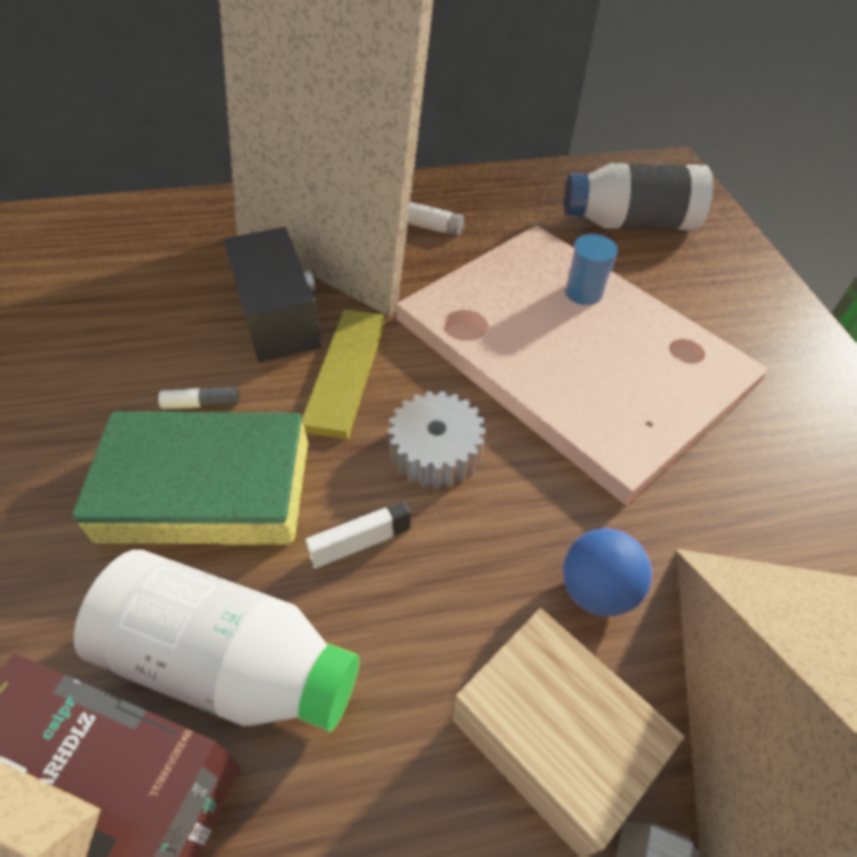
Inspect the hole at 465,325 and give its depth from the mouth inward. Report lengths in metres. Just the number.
0.012
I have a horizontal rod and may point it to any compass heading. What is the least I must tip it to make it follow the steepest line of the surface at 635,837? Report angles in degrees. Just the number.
60
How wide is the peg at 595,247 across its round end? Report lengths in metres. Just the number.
0.026
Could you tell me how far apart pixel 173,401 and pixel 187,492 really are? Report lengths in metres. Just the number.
0.081
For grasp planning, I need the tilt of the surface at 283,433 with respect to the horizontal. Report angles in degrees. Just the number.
0
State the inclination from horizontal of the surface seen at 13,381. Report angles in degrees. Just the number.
0
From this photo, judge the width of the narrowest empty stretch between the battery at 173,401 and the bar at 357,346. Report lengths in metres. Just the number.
0.042
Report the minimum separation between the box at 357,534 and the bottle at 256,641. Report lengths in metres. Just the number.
0.031
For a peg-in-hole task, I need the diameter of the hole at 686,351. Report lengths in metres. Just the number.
0.022
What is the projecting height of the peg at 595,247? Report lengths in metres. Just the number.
0.036
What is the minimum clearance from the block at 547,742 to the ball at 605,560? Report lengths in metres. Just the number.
0.023
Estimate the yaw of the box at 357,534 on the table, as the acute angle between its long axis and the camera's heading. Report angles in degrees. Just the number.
63
